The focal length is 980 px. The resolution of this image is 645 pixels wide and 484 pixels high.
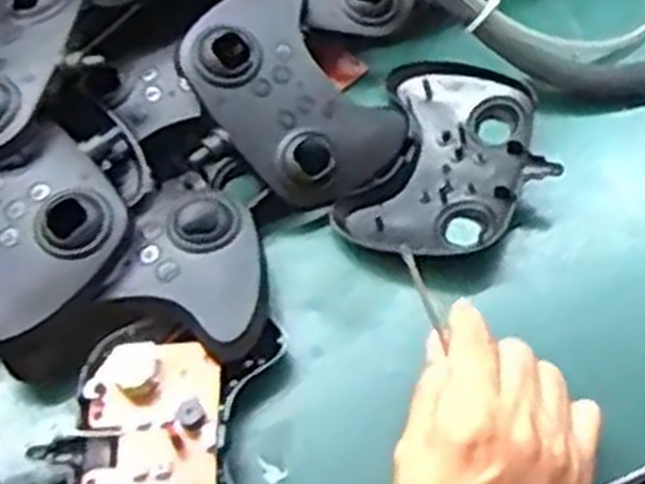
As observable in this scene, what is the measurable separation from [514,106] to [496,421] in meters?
0.201

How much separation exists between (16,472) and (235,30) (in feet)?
0.754

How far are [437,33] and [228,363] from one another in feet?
0.783

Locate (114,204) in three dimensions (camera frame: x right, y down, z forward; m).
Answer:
(-0.094, -0.018, 0.467)

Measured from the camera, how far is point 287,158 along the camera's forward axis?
499mm

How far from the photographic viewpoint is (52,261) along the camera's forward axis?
1.515 feet

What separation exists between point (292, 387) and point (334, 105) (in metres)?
0.146

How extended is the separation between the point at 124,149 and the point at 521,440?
0.798 ft

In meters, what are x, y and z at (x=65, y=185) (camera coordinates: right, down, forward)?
(-0.117, -0.027, 0.472)

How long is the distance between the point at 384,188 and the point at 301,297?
7.3 cm

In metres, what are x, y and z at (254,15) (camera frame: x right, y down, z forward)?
(-0.035, -0.118, 0.511)

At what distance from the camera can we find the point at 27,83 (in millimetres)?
482

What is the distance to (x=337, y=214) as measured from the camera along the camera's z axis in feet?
1.680

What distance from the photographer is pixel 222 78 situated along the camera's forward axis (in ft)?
1.625

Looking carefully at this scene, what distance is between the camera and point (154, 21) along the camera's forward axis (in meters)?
0.553

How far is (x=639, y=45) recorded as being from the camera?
1.835 feet

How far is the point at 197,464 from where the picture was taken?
44.2 cm

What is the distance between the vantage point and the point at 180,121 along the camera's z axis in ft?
1.697
